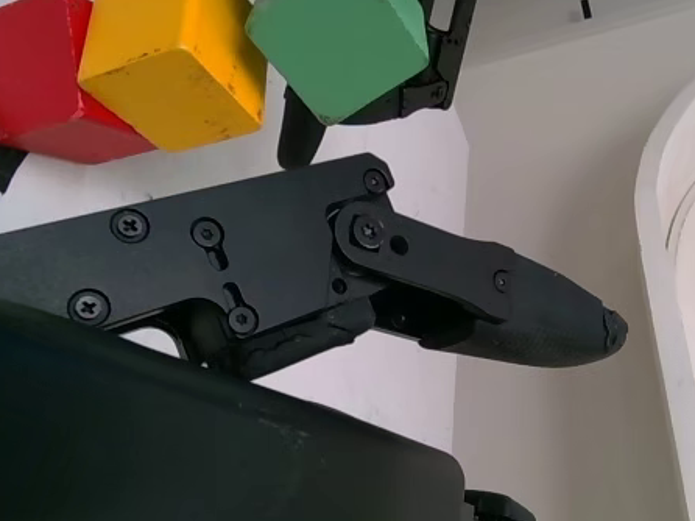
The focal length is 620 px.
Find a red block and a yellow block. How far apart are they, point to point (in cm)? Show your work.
Red block: pixel (27, 41), depth ≈ 22.1 cm
Yellow block: pixel (170, 60), depth ≈ 20.2 cm
Gap across the image ≈ 6.2 cm
Depth gap = 22.1 - 20.2 = 1.9 cm
Distance = √(gap across the image² + depth gap²) = √(6.2² + 1.9²) = 6.5 cm
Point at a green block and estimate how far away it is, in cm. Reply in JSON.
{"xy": [338, 28], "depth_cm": 21.8}
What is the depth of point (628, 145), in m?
1.21
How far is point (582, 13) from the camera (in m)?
1.57
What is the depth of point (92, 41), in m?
0.22
